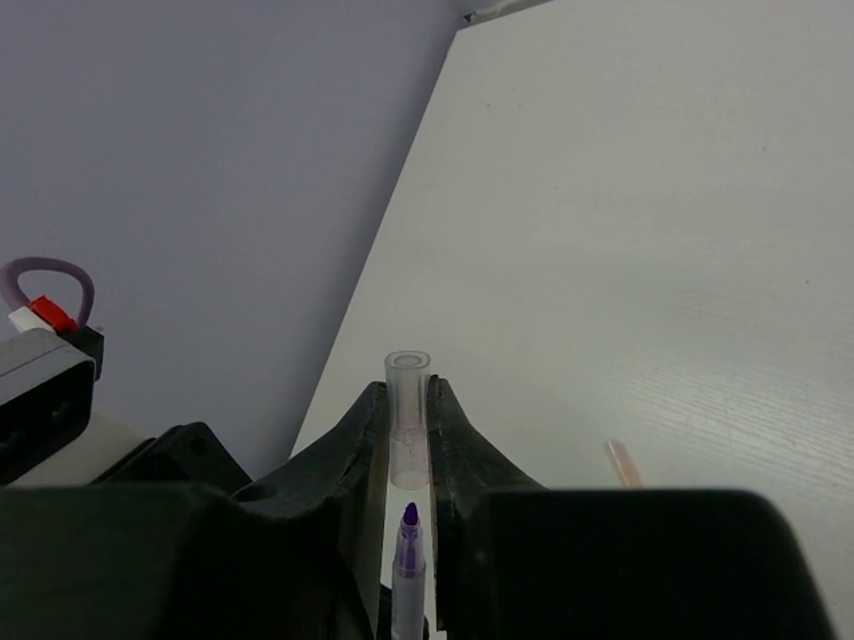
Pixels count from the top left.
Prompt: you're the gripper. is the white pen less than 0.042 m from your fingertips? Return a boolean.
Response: False

